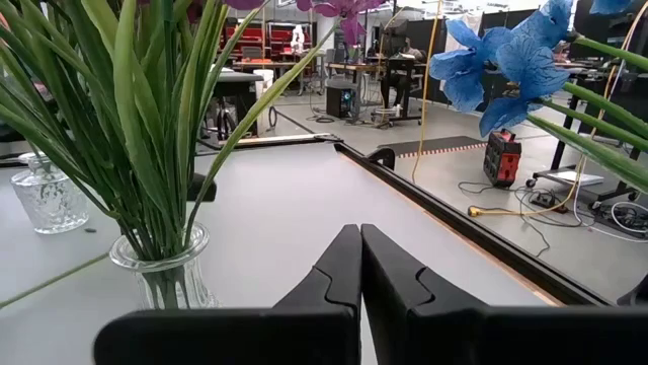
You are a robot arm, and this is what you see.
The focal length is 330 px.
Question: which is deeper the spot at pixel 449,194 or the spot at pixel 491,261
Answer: the spot at pixel 449,194

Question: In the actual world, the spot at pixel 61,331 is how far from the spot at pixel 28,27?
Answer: 27.3 centimeters

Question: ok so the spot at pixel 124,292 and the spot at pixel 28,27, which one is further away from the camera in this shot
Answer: the spot at pixel 124,292

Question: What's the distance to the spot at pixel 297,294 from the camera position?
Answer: 6.3 centimeters

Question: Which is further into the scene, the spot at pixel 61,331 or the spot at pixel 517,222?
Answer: the spot at pixel 517,222

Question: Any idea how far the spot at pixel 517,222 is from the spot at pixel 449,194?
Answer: 59.8 centimeters

